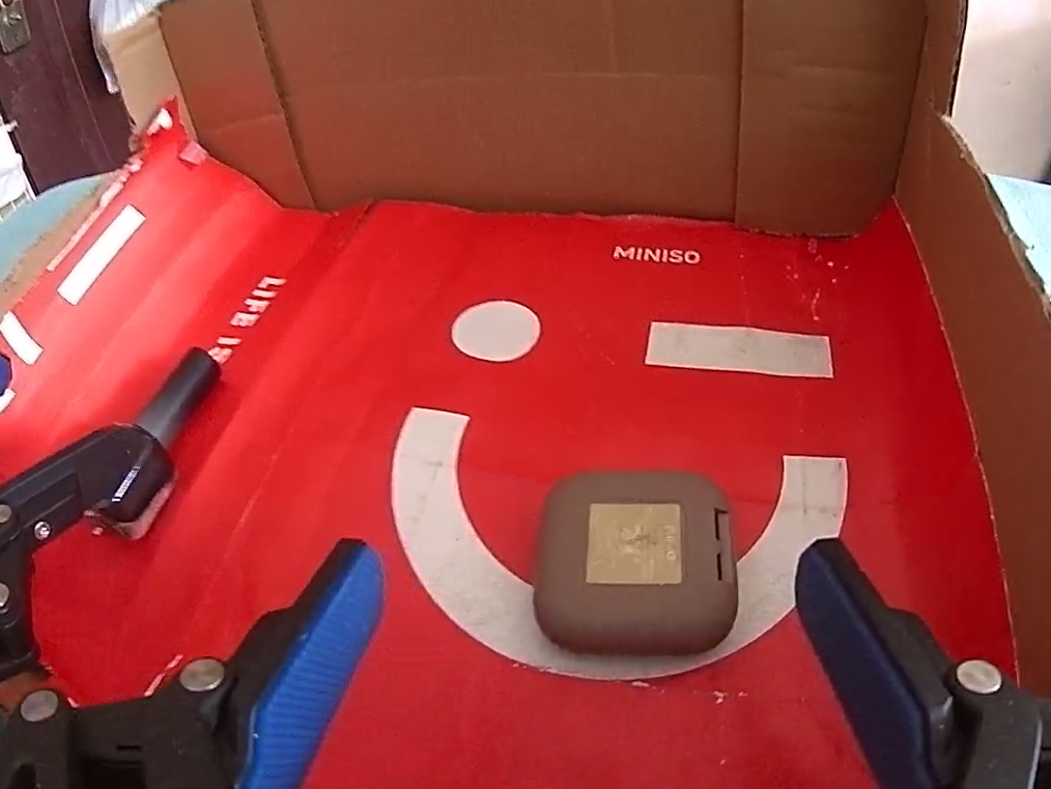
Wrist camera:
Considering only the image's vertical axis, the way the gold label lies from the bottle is down.
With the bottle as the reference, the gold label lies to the right in the picture.
